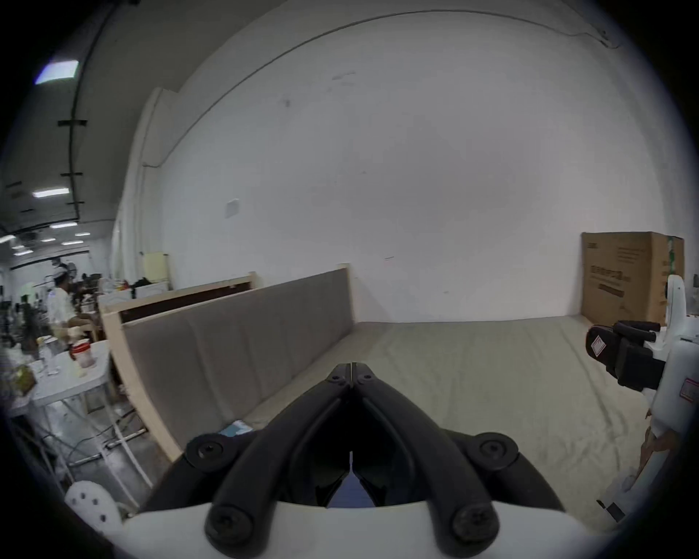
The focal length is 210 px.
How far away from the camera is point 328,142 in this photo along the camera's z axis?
120.7 centimetres

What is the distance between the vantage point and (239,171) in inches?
61.80

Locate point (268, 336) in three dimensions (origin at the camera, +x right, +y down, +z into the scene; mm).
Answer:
(-264, 181, 623)

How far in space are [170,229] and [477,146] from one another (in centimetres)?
377.8

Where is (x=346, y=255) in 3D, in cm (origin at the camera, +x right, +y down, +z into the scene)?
(-2.3, -15.8, 128.7)

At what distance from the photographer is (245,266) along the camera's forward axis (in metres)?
1.663

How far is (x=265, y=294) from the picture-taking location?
2.091ft

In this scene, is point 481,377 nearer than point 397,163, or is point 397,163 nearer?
point 481,377

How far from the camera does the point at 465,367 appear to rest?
0.625m

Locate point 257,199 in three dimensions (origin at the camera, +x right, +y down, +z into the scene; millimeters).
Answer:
(-756, -668, 1512)

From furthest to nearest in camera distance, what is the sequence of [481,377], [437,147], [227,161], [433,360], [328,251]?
[227,161]
[328,251]
[437,147]
[433,360]
[481,377]

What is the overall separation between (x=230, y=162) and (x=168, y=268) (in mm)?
2164

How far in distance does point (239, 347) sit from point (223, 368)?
7.8cm

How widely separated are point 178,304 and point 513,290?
6.647 ft

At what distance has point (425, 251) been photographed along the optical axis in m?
1.099

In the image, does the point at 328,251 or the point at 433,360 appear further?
the point at 328,251

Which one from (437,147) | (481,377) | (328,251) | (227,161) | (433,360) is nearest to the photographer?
(481,377)

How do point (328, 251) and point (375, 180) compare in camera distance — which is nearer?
point (375, 180)

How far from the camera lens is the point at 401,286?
3.884 feet

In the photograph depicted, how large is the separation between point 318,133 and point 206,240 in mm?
1621

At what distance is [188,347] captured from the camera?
381 mm

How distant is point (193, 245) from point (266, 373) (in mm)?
2313

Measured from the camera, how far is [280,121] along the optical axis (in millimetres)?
1331
